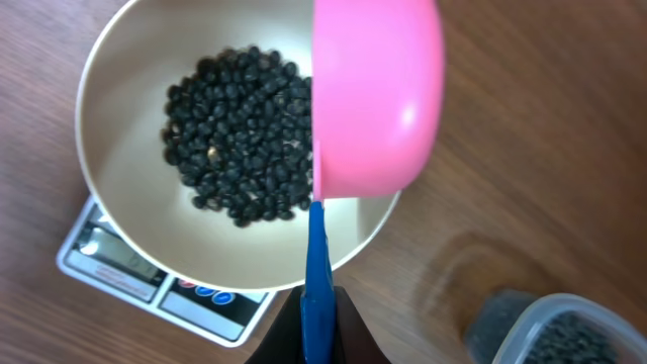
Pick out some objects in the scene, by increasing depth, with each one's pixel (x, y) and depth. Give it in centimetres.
1. white bowl: [149, 46]; 17.5 cm
2. black bean: [225, 76]; 21.0 cm
3. black bean: [232, 92]; 21.0 cm
4. black bean: [219, 110]; 21.1 cm
5. black bean: [171, 156]; 21.1 cm
6. black bean: [251, 74]; 21.3 cm
7. black bean: [188, 180]; 21.6 cm
8. black bean: [290, 69]; 21.8 cm
9. digital kitchen scale: [92, 253]; 23.6 cm
10. clear plastic container: [509, 325]; 27.5 cm

